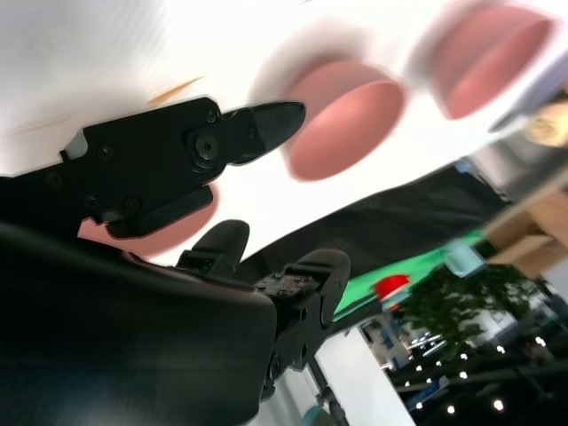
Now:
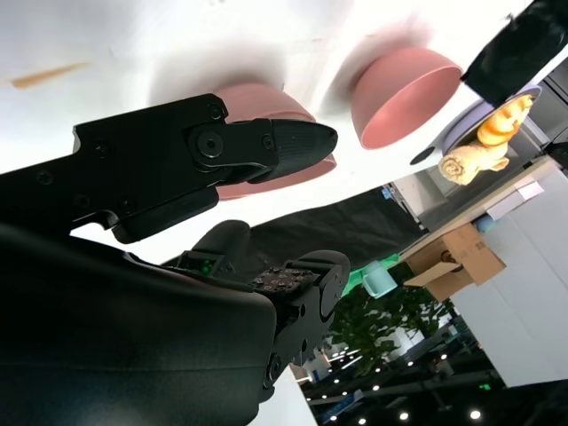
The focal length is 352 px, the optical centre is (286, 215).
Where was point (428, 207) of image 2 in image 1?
[510, 177]
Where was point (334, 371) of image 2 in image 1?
[414, 358]
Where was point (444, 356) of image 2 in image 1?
[539, 340]
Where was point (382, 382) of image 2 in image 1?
[470, 368]
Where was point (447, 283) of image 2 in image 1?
[538, 258]
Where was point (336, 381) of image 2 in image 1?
[418, 368]
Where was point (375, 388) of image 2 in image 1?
[462, 374]
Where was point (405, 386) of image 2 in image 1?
[496, 372]
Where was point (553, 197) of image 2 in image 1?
out of view
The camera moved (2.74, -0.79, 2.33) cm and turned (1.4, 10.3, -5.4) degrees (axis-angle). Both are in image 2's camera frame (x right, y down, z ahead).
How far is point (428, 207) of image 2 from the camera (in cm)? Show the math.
Same point in image 1: (510, 177)
Lens distortion: small
Corrected for the turn = (510, 177) rotated by (-1.4, -10.3, 5.4) degrees = (431, 205)
Shift in x = 431 - 428 = 3 px, too small to triangulate
Depth ~ 169.3 cm
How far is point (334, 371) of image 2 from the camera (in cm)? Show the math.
Same point in image 1: (414, 358)
Lens distortion: small
Corrected for the turn = (414, 358) rotated by (-1.4, -10.3, 5.4) degrees = (333, 370)
Shift in x = 333 - 334 = -1 px, too small to triangulate
Depth ~ 529.9 cm
